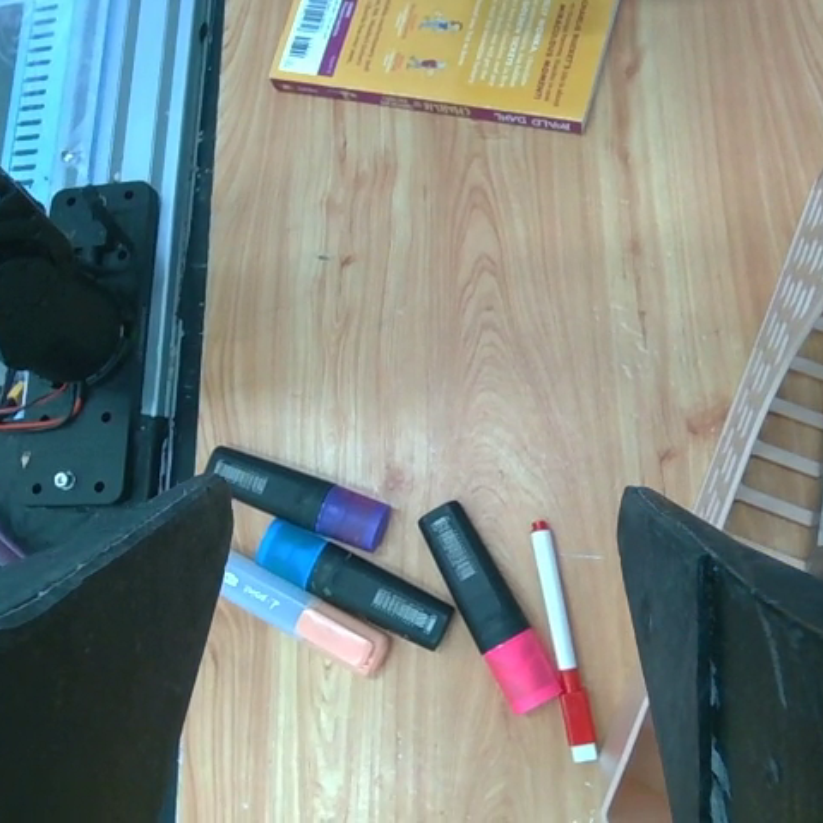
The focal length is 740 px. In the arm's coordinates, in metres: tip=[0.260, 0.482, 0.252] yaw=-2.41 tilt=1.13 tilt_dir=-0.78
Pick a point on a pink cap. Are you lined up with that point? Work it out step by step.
Pink cap: pixel (520, 667)
Going straight down, the gripper lands at: (505, 555)
Gap right in the picture: about 0.007 m
Gap up in the picture: about -0.052 m
Picture right, in the arm's axes = (cos(yaw), sin(yaw)) = (cos(-2.41), sin(-2.41)) = (-0.744, -0.668)
Picture up, in the arm's axes = (-sin(yaw), cos(yaw)) = (0.668, -0.744)
Move = gap right * picture right + gap up * picture up = 0.007 * (-0.744, -0.668) + (-0.052) * (0.668, -0.744) = (-0.040, 0.034) m
Goal = tip + move = (0.260, 0.482) + (-0.040, 0.034) = (0.220, 0.516) m
Distance to move = sqrt((-0.040)^2 + 0.034^2) = 0.052 m
Lined up (within 0.02 m)? 0.052 >= 0.02, so no
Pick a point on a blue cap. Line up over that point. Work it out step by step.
Blue cap: pixel (288, 552)
Going straight down, the gripper lands at: (505, 555)
Gap right in the picture: about -0.111 m
Gap up in the picture: about 0.003 m
Picture right, in the arm's axes = (cos(yaw), sin(yaw)) = (cos(-2.41), sin(-2.41)) = (-0.744, -0.668)
Picture up, in the arm's axes = (-sin(yaw), cos(yaw)) = (0.668, -0.744)
Move = gap right * picture right + gap up * picture up = -0.111 * (-0.744, -0.668) + 0.003 * (0.668, -0.744) = (0.085, 0.072) m
Goal = tip + move = (0.260, 0.482) + (0.085, 0.072) = (0.345, 0.554) m
Distance to move = sqrt(0.085^2 + 0.072^2) = 0.111 m
Already lined up (within 0.02 m)? 0.111 >= 0.02, so no
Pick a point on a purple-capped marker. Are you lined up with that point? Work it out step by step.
Purple-capped marker: pixel (278, 489)
Going straight down, the gripper lands at: (505, 555)
Gap right in the picture: about -0.117 m
Gap up in the picture: about 0.035 m
Picture right, in the arm's axes = (cos(yaw), sin(yaw)) = (cos(-2.41), sin(-2.41)) = (-0.744, -0.668)
Picture up, in the arm's axes = (-sin(yaw), cos(yaw)) = (0.668, -0.744)
Move = gap right * picture right + gap up * picture up = -0.117 * (-0.744, -0.668) + 0.035 * (0.668, -0.744) = (0.110, 0.052) m
Goal = tip + move = (0.260, 0.482) + (0.110, 0.052) = (0.370, 0.534) m
Distance to move = sqrt(0.110^2 + 0.052^2) = 0.122 m
Lined up (within 0.02 m)? 0.122 >= 0.02, so no
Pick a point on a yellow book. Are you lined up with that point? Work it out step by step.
Yellow book: pixel (496, 60)
Going straight down, the gripper lands at: (505, 555)
Gap right in the picture: about 0.004 m
Gap up in the picture: about 0.279 m
Picture right, in the arm's axes = (cos(yaw), sin(yaw)) = (cos(-2.41), sin(-2.41)) = (-0.744, -0.668)
Picture up, in the arm's axes = (-sin(yaw), cos(yaw)) = (0.668, -0.744)
Move = gap right * picture right + gap up * picture up = 0.004 * (-0.744, -0.668) + 0.279 * (0.668, -0.744) = (0.183, -0.210) m
Goal = tip + move = (0.260, 0.482) + (0.183, -0.210) = (0.443, 0.272) m
Distance to move = sqrt(0.183^2 + (-0.210)^2) = 0.279 m
Lined up (within 0.02 m)? 0.279 >= 0.02, so no
